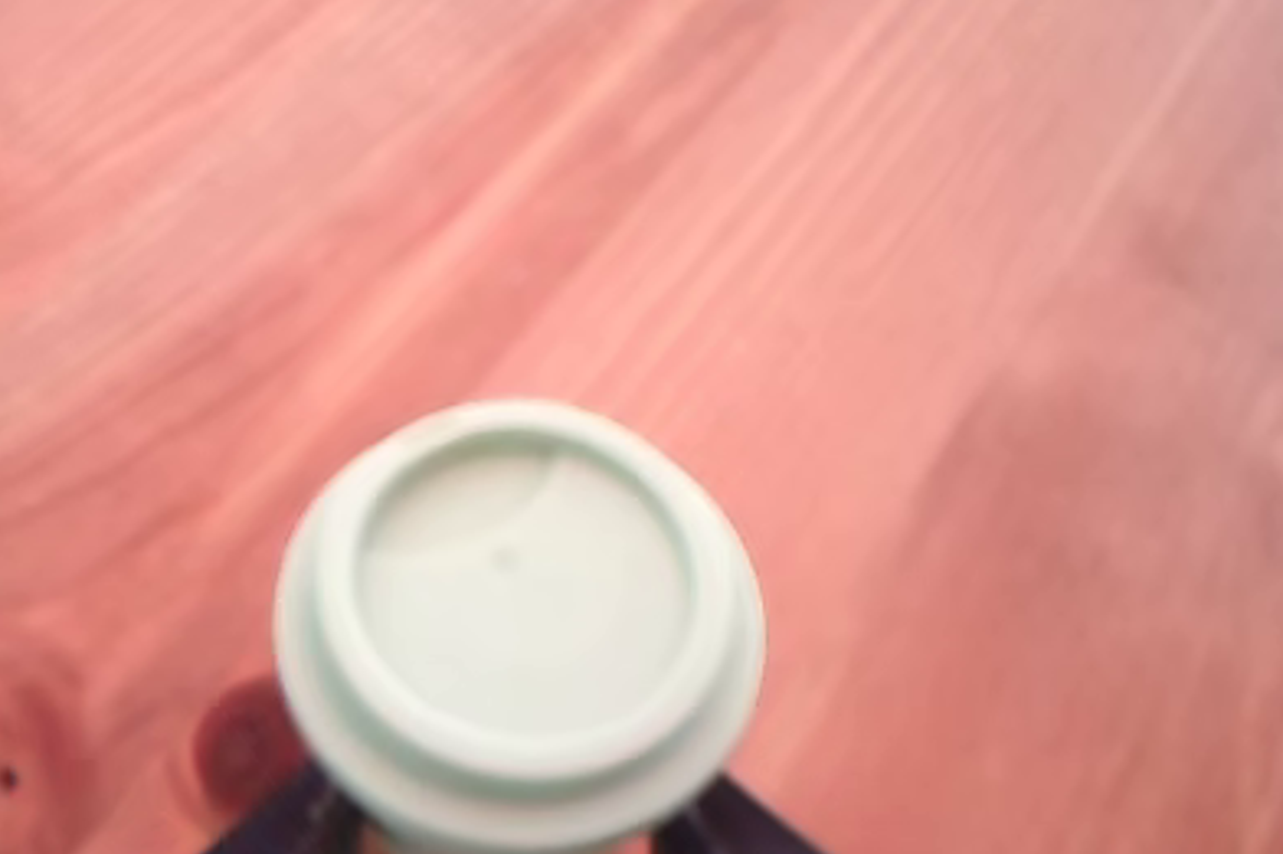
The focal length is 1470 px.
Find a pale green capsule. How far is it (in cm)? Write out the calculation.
Pixel: (518, 636)
Edges: (374, 448), (657, 825)
Apparent size = √((657 - 374)² + (825 - 448)²) = 471 px
True size ≈ 3.5 cm
Distance = focal length × true size / apparent size = 1470 × 3.5 / 471 = 10.9 cm
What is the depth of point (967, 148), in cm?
19.6
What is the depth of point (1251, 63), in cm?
21.1
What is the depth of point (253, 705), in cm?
14.5
